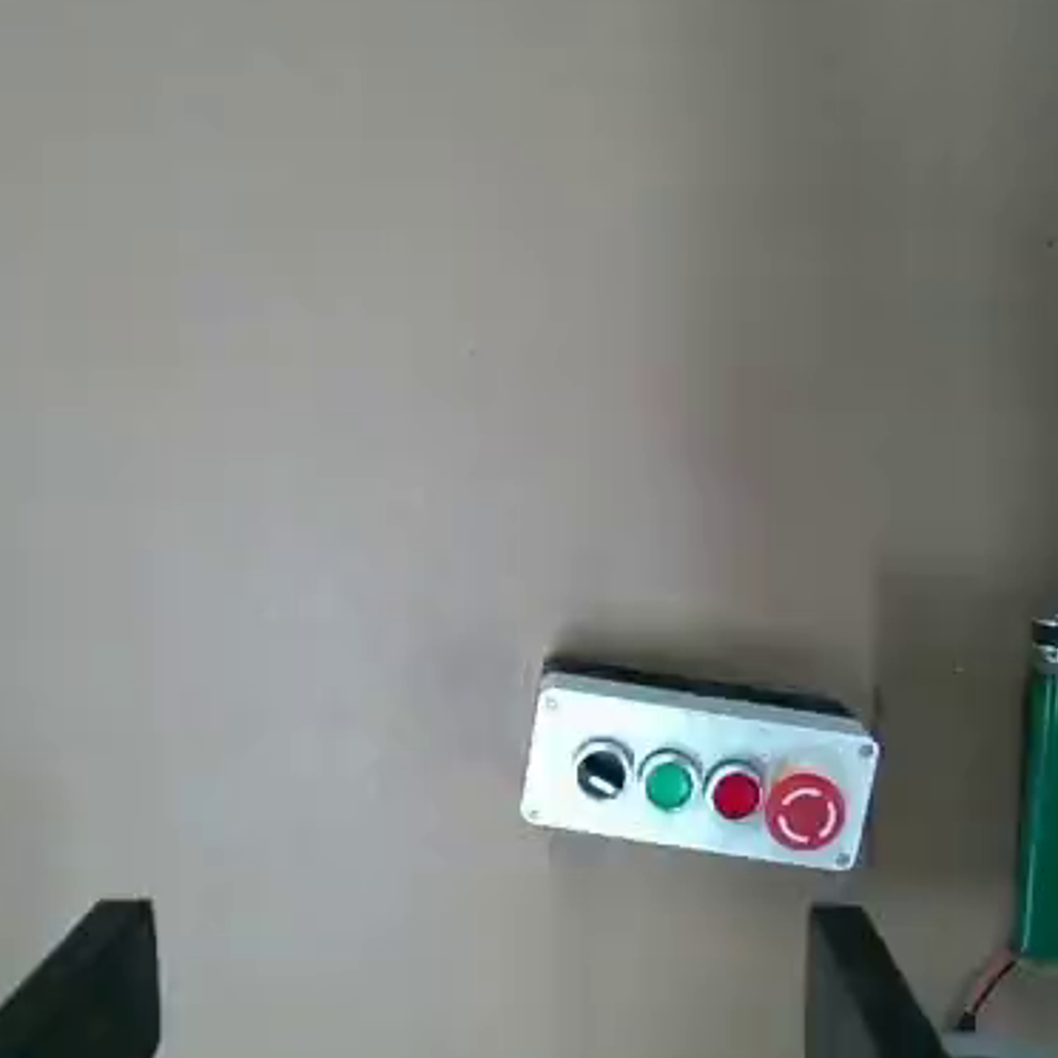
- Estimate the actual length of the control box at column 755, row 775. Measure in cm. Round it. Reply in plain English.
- I'd put the control box at column 755, row 775 at 17 centimetres.
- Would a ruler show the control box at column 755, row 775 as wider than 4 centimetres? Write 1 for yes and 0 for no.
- 1
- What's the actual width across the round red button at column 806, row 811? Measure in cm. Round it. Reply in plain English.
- I'd say 4 centimetres.
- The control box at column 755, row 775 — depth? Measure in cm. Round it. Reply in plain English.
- Close to 54 centimetres.
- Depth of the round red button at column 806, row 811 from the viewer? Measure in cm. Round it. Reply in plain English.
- Close to 53 centimetres.
